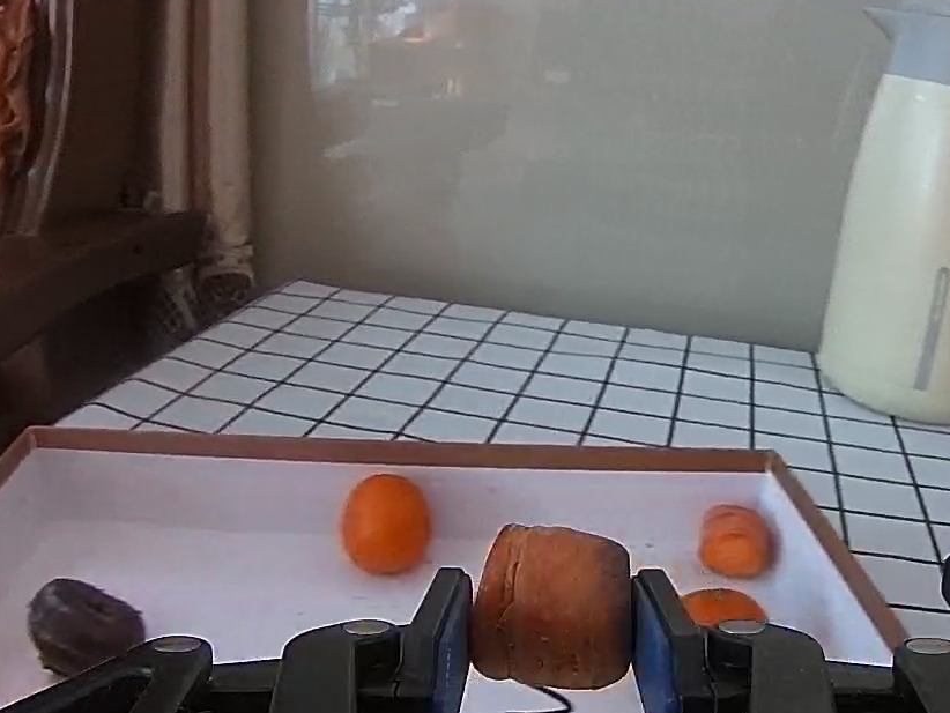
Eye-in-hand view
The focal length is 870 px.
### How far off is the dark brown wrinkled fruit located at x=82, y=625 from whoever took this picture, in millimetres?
249

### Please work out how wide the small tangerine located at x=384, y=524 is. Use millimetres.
36

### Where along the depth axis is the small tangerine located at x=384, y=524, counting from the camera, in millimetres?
327

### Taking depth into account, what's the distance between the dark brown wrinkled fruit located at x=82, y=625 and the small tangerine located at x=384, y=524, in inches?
4.8

